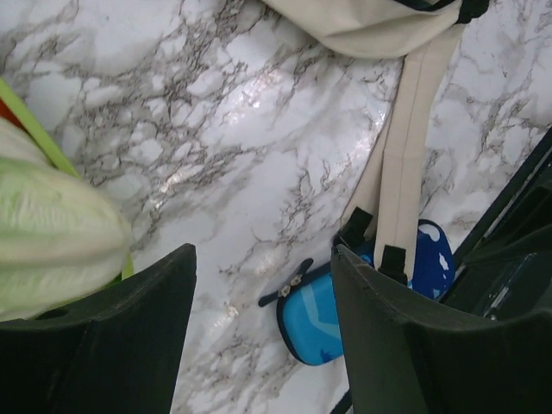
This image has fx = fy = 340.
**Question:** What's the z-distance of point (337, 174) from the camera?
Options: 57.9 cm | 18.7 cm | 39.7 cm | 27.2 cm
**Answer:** 39.7 cm

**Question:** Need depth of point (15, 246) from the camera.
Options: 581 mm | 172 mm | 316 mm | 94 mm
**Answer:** 172 mm

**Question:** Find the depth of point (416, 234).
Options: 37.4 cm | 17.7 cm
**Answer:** 37.4 cm

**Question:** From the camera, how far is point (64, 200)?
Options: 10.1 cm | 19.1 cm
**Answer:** 19.1 cm

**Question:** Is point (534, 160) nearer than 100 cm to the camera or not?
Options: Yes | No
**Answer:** Yes

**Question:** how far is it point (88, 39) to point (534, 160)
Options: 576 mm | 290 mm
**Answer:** 576 mm

